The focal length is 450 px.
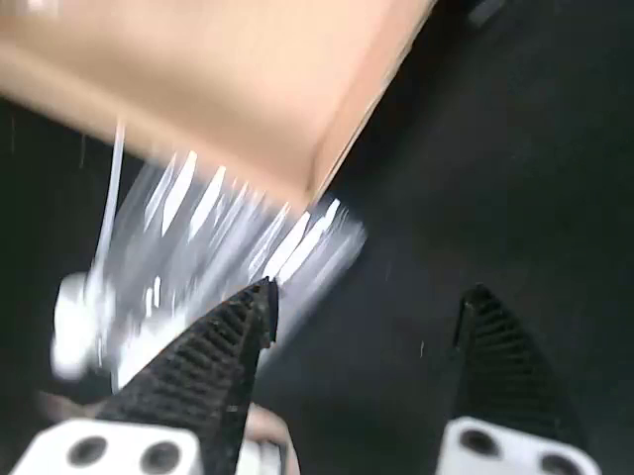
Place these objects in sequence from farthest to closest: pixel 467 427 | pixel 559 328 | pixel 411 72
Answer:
pixel 559 328
pixel 411 72
pixel 467 427

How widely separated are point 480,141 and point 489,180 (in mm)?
18

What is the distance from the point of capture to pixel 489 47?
0.565 ft

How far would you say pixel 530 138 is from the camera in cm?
18.5

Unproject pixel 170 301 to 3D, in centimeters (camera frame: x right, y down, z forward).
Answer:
(-6.6, 3.3, 21.0)

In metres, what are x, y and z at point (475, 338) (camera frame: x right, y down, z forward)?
(0.037, 0.024, 0.102)

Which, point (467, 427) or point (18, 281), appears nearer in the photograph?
point (467, 427)

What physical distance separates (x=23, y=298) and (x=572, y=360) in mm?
267

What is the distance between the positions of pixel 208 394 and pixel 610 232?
0.193m

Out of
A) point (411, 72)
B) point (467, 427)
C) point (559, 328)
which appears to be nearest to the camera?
point (467, 427)

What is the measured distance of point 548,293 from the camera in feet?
0.702

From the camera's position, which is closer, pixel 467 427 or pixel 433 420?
pixel 467 427

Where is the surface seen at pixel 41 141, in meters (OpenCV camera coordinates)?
(-0.109, -0.036, 0.182)

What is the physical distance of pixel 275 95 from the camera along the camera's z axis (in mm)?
174

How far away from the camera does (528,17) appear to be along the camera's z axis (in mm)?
168

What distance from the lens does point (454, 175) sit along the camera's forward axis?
0.627ft

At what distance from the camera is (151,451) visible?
7.5 centimetres

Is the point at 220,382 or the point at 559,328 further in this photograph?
the point at 559,328

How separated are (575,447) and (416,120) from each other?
0.445 ft

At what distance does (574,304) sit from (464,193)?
81mm

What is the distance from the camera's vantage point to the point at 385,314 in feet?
0.724

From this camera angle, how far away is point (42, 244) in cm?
19.9

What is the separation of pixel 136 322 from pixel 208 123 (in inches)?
4.08
